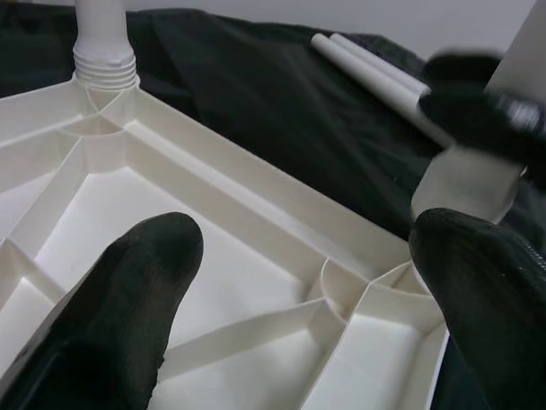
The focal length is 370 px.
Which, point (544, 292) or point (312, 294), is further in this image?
point (312, 294)

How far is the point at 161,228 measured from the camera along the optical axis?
8.6 centimetres

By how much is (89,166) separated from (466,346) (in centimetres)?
27.8

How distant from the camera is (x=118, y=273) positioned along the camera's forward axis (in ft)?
0.217

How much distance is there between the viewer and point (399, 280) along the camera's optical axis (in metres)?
0.229

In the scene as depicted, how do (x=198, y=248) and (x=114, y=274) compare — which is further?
(x=198, y=248)

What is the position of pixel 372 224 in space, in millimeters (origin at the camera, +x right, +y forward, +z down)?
(67, 245, 13)

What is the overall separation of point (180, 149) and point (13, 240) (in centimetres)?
15.5

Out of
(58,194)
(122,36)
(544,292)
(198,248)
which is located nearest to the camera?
(544,292)

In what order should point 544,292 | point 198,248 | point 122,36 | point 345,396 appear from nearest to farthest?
point 544,292 → point 198,248 → point 345,396 → point 122,36

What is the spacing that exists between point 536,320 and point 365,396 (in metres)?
0.150

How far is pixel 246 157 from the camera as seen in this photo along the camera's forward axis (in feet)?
0.924

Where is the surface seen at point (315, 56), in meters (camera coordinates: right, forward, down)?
(0.066, 0.558, -0.229)

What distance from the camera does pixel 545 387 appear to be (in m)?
0.057

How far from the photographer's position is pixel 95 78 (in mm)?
300

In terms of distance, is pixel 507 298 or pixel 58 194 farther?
pixel 58 194

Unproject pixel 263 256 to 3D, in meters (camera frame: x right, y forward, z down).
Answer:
(-0.007, 0.267, 0.038)

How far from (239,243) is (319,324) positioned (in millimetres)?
87

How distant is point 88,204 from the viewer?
25.8 centimetres

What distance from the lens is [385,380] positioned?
0.194 m

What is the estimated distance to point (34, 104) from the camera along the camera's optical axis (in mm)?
287

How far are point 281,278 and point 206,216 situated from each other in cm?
7.5

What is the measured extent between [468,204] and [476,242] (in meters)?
0.134
